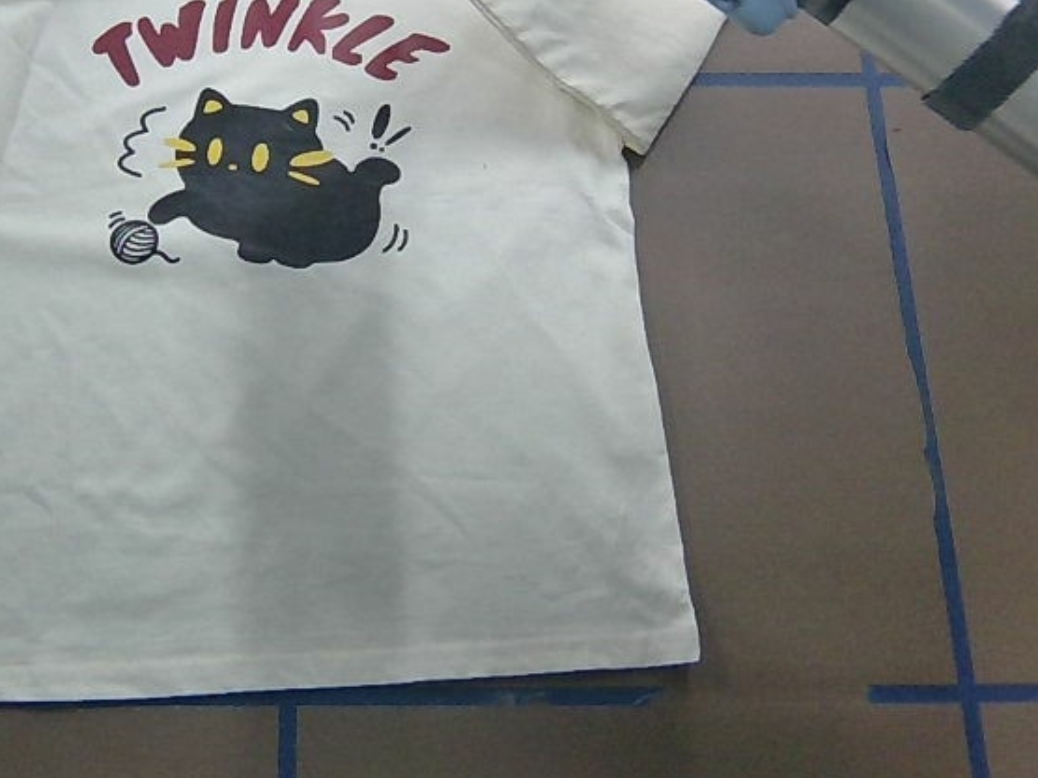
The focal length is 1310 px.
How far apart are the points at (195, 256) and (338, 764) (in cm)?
31.9
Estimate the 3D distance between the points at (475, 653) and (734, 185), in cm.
35.3
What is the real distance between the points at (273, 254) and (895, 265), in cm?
40.6
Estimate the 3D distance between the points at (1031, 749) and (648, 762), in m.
0.222
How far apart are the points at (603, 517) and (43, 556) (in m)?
0.338
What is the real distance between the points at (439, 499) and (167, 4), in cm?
38.9
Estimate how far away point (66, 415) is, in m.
0.811
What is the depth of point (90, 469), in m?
0.800
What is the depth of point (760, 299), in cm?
84.8
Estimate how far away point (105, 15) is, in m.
0.910
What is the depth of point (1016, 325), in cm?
84.2
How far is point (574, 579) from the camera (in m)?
0.782
